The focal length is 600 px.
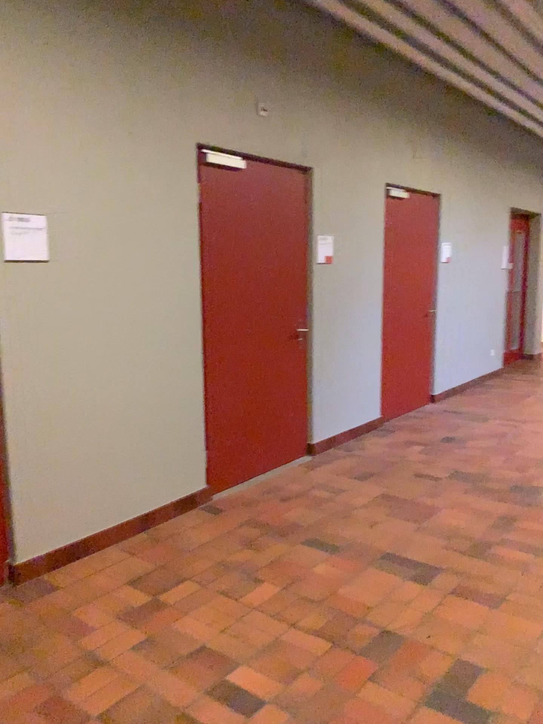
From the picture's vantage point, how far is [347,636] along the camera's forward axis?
2369mm

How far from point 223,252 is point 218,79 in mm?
1031

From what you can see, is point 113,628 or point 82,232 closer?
point 113,628

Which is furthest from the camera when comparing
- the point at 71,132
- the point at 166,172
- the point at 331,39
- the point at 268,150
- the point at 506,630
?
the point at 331,39

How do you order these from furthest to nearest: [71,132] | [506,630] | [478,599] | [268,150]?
[268,150] > [71,132] > [478,599] > [506,630]

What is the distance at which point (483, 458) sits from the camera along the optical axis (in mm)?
4535

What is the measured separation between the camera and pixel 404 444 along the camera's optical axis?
4961 millimetres

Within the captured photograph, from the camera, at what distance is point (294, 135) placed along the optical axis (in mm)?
4277

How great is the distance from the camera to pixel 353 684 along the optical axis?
210cm

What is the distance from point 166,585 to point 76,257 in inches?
63.9

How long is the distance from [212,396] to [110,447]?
83cm

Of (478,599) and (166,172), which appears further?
(166,172)

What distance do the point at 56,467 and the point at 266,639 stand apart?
51.9 inches

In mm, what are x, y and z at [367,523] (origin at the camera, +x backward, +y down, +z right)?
(-3426, 965, 555)

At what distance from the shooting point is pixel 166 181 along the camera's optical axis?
11.1 ft

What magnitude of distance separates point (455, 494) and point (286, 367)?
1498 mm

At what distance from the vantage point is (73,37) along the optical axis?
284 cm

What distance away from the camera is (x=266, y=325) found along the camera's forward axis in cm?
428

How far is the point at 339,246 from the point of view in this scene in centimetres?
486

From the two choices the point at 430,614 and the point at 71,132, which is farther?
the point at 71,132

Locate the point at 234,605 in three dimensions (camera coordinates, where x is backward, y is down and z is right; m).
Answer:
(-2.60, 1.09, -0.15)

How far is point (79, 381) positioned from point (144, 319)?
0.53m

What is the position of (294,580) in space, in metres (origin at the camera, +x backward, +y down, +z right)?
(-2.81, 1.06, 0.11)
